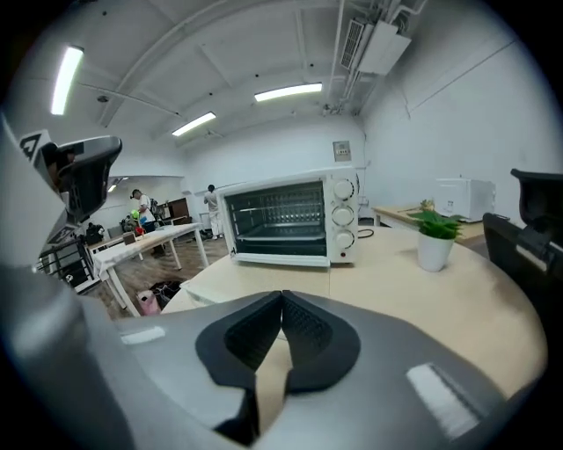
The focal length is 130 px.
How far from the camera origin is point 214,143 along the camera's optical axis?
3629 millimetres

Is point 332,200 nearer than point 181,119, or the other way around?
point 332,200

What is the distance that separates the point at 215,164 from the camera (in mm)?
3829

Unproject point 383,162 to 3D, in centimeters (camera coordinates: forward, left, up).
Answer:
(237.6, -227.8, 139.2)

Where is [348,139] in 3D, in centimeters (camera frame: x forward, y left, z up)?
(305.8, -185.8, 235.0)

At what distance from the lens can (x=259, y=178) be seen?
379.4 centimetres

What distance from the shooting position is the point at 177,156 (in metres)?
3.426

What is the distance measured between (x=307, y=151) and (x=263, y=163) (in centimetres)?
130.4

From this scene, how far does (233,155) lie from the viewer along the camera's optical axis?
3669 mm

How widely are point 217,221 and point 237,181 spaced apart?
139.7 centimetres

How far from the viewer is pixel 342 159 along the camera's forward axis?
10.693 feet

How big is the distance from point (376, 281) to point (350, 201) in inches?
8.45

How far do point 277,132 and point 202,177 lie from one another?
2870 millimetres

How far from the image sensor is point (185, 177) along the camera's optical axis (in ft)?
12.587

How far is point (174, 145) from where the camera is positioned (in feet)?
10.703

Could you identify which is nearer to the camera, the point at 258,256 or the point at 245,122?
the point at 258,256

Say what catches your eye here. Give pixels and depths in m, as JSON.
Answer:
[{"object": "oven", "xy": [289, 220], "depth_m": 0.631}]
